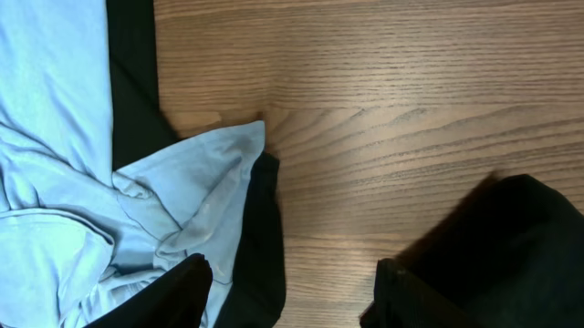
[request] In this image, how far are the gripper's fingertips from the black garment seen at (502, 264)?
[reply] 25.2 cm
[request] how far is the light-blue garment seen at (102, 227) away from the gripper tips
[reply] 27.0 cm
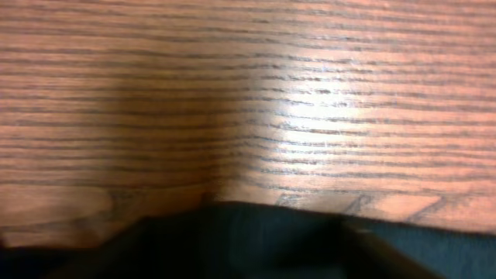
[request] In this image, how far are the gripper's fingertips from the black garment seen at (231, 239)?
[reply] 1.0 cm
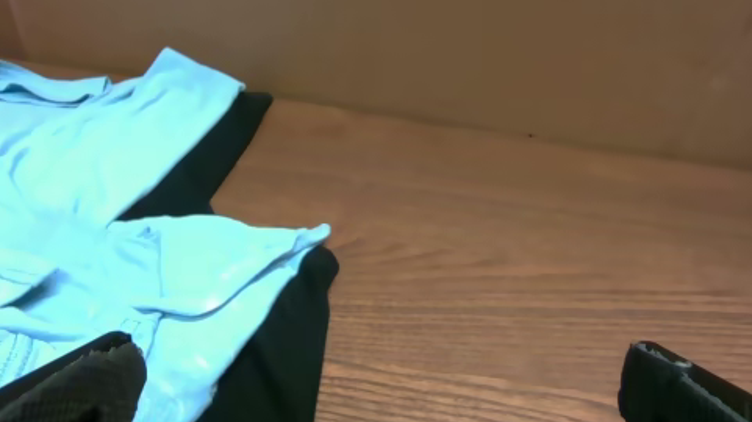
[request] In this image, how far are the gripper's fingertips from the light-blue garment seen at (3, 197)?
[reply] 37.3 cm
